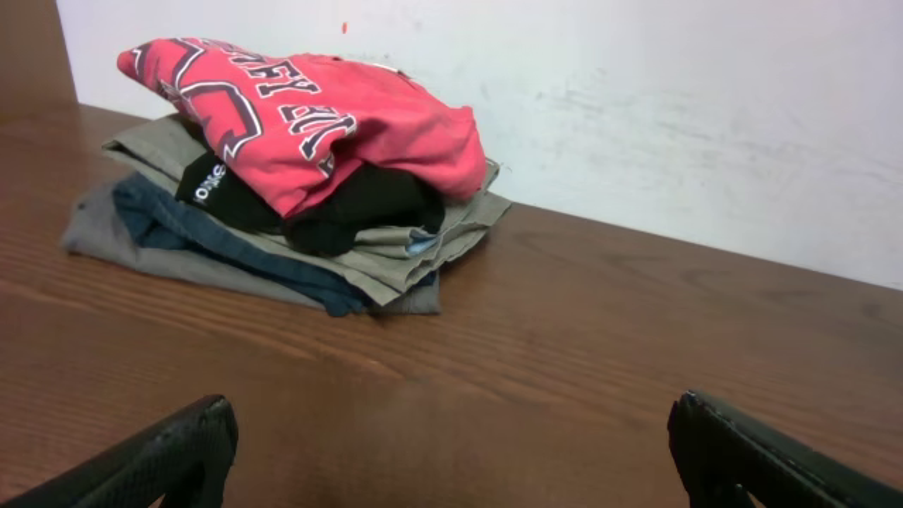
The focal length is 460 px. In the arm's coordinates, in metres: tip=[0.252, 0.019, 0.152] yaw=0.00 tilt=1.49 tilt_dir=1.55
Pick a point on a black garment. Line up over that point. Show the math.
Black garment: at (384, 198)
Where the gripper would land: below the picture
Gap right in the picture ≈ -0.037 m
Gap up in the picture ≈ 0.259 m
Picture right, in the arm's axes = (cos(yaw), sin(yaw)) = (cos(0.00), sin(0.00)) = (1.000, 0.000)
Picture up, in the arm's axes = (-sin(yaw), cos(yaw)) = (0.000, 1.000)
Move = gap right × picture right + gap up × picture up = -0.037 × (1.000, 0.000) + 0.259 × (0.000, 1.000) = (-0.037, 0.259) m
Target = tip + move = (0.252, 0.019) + (-0.037, 0.259) = (0.215, 0.278) m
Distance to move = √((-0.037)² + 0.259²) = 0.262 m
Lined up to begin with (within 0.02 m)? 0.262 ≥ 0.02, so no
